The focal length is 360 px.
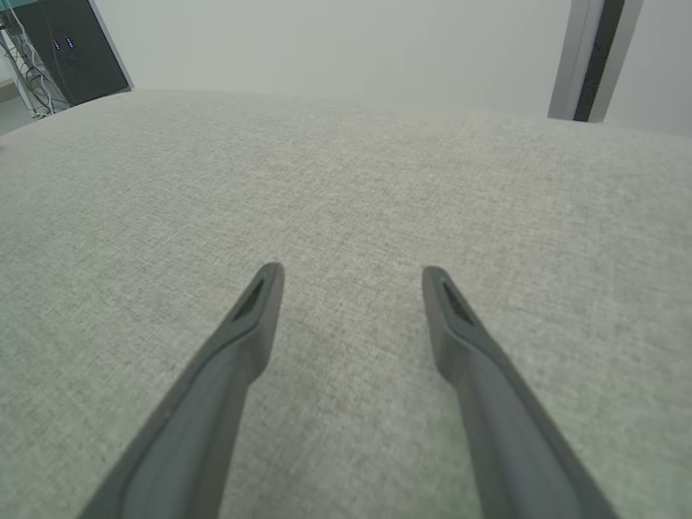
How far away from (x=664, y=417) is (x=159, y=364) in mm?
140

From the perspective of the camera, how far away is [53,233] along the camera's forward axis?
183 mm

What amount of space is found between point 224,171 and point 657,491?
22.1 cm

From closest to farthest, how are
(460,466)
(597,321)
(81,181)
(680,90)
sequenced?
(460,466)
(597,321)
(81,181)
(680,90)

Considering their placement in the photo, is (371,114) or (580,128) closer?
(580,128)

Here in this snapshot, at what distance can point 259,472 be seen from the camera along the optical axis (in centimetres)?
8.5

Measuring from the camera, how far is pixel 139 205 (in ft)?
0.630

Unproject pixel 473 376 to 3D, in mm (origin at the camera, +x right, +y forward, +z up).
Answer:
(27, 74, -25)

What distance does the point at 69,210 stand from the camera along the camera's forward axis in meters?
0.200

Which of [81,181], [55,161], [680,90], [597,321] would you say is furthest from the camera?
[680,90]

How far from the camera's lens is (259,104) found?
0.314 m

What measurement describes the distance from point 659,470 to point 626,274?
63 millimetres

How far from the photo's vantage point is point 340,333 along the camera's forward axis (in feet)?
0.365

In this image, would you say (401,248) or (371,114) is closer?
(401,248)

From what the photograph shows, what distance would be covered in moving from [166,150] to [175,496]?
0.251m

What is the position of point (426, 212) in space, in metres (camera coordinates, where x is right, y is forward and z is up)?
(0.035, 0.153, 0.021)

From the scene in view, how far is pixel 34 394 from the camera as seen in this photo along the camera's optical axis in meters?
0.112

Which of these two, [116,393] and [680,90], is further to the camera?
[680,90]

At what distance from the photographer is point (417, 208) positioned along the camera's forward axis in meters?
0.155

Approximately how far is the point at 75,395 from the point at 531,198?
0.604ft

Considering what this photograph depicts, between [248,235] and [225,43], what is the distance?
0.704 meters

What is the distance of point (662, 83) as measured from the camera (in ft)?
1.290

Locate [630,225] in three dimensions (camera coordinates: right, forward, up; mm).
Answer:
(111, 132, 13)
